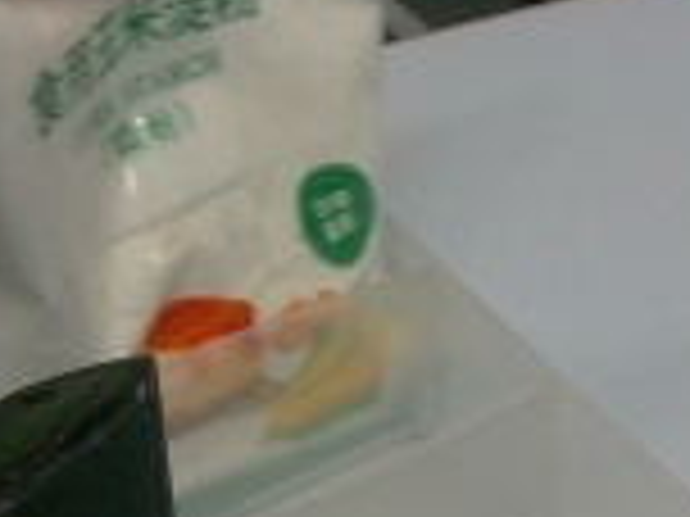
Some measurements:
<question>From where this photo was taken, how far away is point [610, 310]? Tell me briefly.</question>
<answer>I'd say 32.6 centimeters.</answer>
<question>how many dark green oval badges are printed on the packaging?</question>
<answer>there is one green badge.</answer>
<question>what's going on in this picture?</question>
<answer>a blurry close-up of a white plastic bag with green chinese writing and food pictures on it, sitting on a pale surface with a dark gripper part at the lower left.</answer>
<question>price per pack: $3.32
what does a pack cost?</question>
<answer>$3.32 per pack</answer>
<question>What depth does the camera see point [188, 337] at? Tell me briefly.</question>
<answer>About 22.7 centimeters.</answer>
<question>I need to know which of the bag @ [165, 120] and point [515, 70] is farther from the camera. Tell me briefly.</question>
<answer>It would be point [515, 70].</answer>
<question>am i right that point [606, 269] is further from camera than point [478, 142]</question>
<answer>no</answer>
